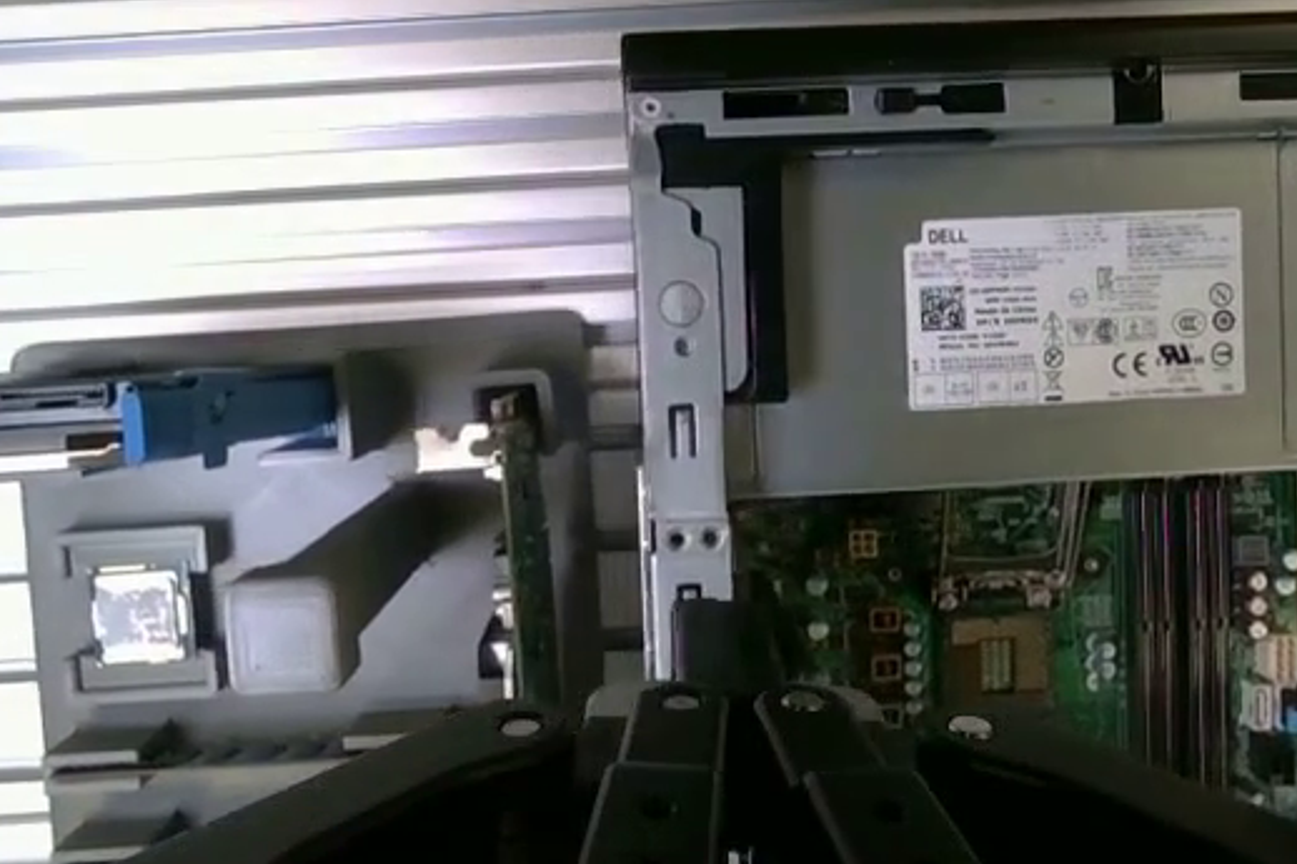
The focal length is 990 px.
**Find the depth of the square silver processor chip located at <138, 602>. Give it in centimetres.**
36.3 cm, roughly.

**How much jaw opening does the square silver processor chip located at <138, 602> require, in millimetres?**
Maybe 35 mm.

